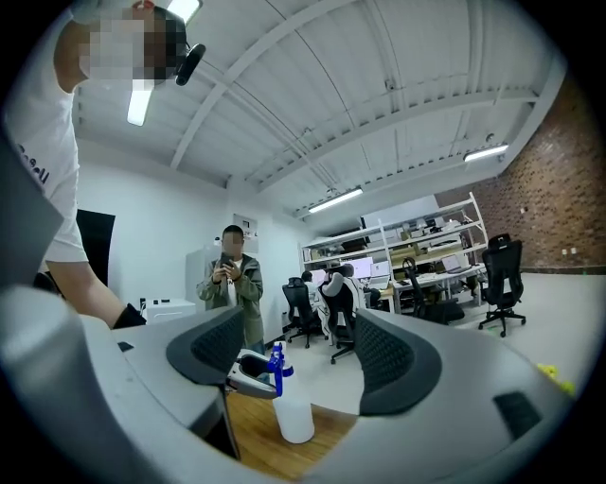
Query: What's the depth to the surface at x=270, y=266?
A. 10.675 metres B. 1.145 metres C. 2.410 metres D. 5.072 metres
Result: C.
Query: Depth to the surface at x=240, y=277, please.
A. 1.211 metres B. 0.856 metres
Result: B.
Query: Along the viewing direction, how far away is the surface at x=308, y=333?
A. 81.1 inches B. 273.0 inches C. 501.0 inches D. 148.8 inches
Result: A.
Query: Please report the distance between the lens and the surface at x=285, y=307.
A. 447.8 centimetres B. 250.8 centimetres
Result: B.
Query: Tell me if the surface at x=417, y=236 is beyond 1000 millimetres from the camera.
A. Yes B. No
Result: A.
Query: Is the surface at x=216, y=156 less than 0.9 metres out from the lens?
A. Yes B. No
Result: B.
